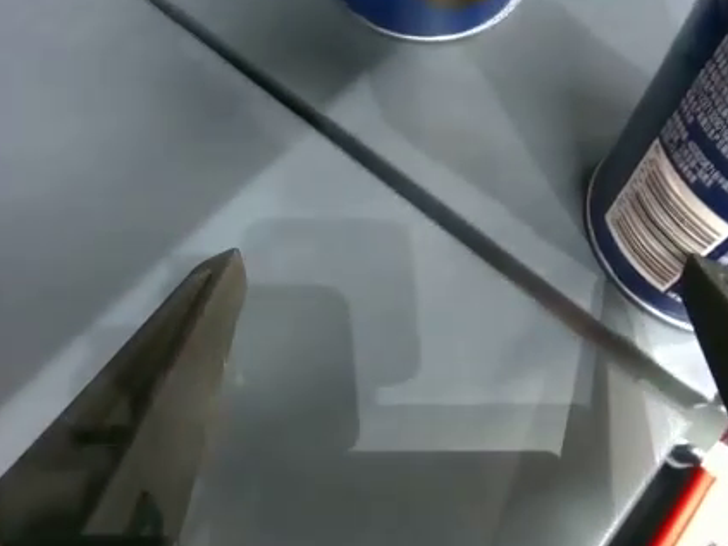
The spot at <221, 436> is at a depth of 14.4 centimetres.
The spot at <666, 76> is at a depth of 10.9 centimetres.
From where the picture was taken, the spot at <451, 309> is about 15.2 centimetres away.
